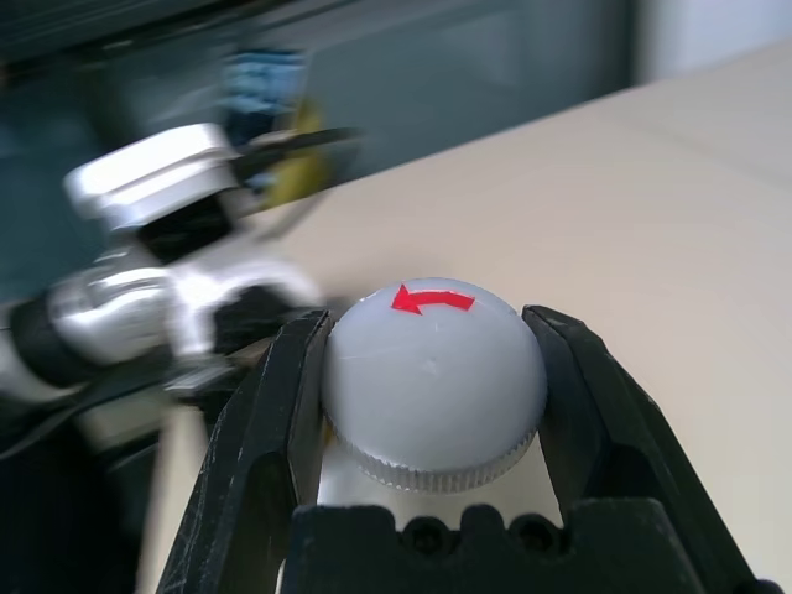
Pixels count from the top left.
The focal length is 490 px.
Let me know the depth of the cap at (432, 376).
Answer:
Depth: 10.2 centimeters.
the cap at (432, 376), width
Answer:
I'd estimate 4.8 centimeters.
